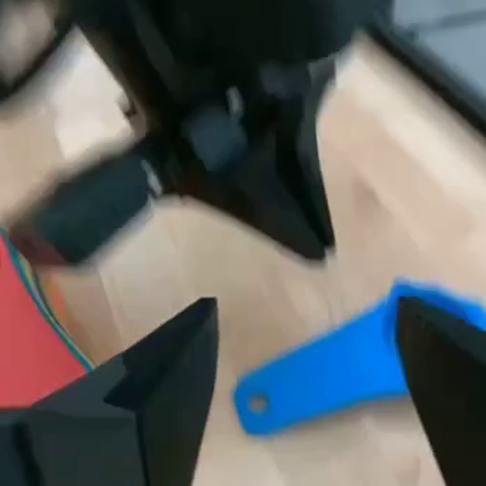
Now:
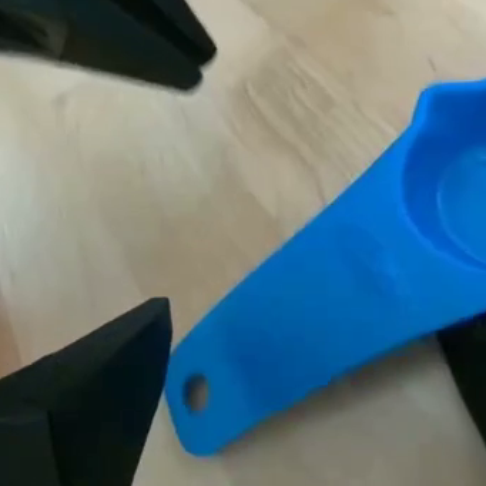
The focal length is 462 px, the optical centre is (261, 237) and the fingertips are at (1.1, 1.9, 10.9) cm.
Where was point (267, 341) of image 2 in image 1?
[306, 383]
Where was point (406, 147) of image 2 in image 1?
[383, 313]
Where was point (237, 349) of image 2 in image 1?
[287, 384]
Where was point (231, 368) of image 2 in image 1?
[281, 394]
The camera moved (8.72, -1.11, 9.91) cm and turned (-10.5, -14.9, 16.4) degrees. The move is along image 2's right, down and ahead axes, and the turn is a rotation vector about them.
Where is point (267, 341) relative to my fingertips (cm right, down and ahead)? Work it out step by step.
Match in image 1: (306, 383)
Lens distortion: small
Without the rotation = (306, 383) rotated by (10.5, 14.9, -16.4) degrees = (458, 265)
Shift in x = 458 - 267 = 191 px
Pixels from centre = 458 - 261 = 197 px
Depth = (focal length * move right - pixels from centre * move ahead) / shift = (462 * 8.72 - 197 * 9.91) / 191 = (4028.64 - 1952.27) / 191 = 2076.37 / 191 = 10.9 cm
Right of the camera = (x - centre x) * depth / focal length = (267 - 261) * 10.9 / 462 = 0.1 cm
Down from the camera = (y - centre y) * depth / focal length = (341 - 237) * 10.9 / 462 = 2.5 cm
Offset = (right, down, depth) - fingertips = (0.1, 2.5, 10.9) - (1.1, 1.9, 10.9) = (-1.0, 0.6, 0.0) cm
Would closing now pinch that exact spot? yes
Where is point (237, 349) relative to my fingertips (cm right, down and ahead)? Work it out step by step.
Match in image 1: (287, 384)
Lens distortion: small
Without the rotation = (287, 384) rotated by (10.5, 14.9, -16.4) degrees = (438, 271)
Shift in x = 438 - 237 = 201 px
Pixels from centre = 438 - 261 = 177 px
Depth = (focal length * move right - pixels from centre * move ahead) / shift = (462 * 8.72 - 177 * 9.91) / 201 = (4028.64 - 1754.07) / 201 = 2274.57 / 201 = 11.3 cm
Right of the camera = (x - centre x) * depth / focal length = (237 - 261) * 11.3 / 462 = -0.6 cm
Down from the camera = (y - centre y) * depth / focal length = (349 - 237) * 11.3 / 462 = 2.7 cm
Offset = (right, down, depth) - fingertips = (-0.6, 2.7, 11.3) - (1.1, 1.9, 10.9) = (-1.7, 0.8, 0.4) cm
Would closing now pinch that exact spot? yes
